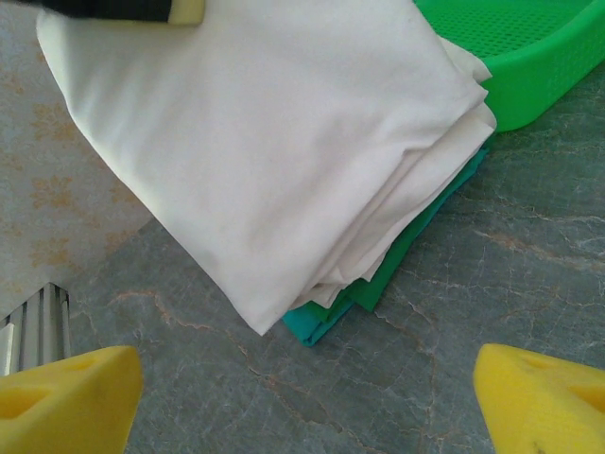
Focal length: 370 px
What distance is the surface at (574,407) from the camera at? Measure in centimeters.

6.2 centimeters from the camera.

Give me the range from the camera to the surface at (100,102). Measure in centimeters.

Close to 20.2 centimeters.

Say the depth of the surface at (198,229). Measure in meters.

It's 0.217 meters away.

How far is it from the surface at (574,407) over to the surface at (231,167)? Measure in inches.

It comes to 7.5 inches.

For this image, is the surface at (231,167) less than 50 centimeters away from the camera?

Yes

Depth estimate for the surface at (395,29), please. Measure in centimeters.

It's roughly 21.1 centimeters from the lens.

